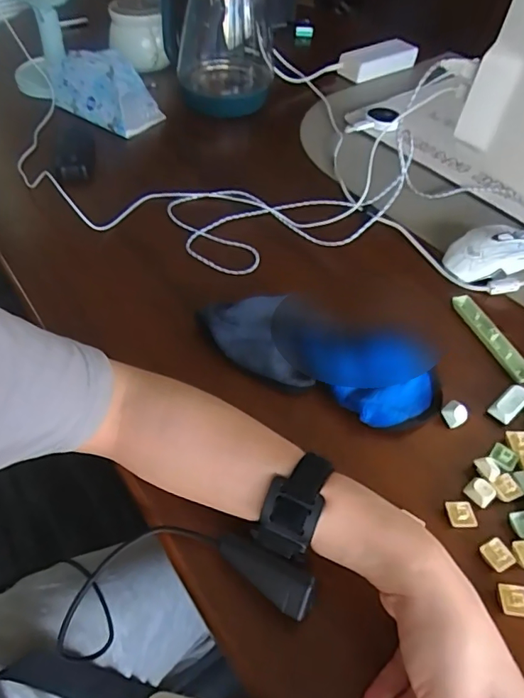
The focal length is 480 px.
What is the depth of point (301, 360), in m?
0.442
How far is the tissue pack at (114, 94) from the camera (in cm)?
75.4
